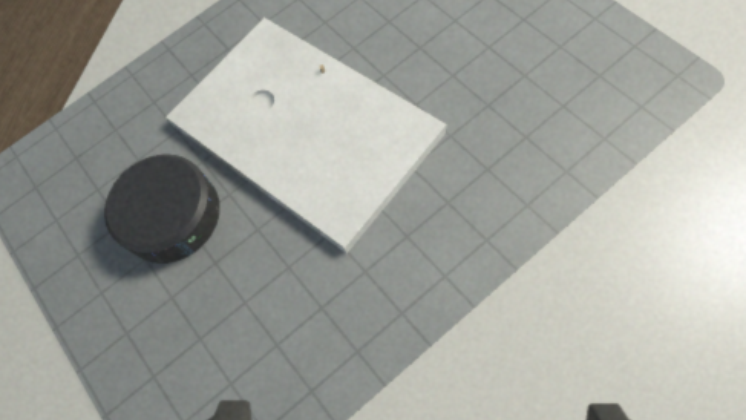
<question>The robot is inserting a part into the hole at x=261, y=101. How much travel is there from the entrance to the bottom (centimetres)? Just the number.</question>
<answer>0.5</answer>
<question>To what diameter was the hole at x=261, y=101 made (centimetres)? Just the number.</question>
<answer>2.4</answer>
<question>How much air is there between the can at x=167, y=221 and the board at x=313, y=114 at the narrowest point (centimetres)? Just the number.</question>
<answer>2.0</answer>
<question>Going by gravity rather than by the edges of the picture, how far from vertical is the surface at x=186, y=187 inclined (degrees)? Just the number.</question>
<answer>90</answer>
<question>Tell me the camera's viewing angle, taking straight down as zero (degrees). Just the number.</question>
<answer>24</answer>
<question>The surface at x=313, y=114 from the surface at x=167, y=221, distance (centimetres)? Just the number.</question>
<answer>14.8</answer>
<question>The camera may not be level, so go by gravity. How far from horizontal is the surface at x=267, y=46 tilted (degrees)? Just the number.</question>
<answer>0</answer>
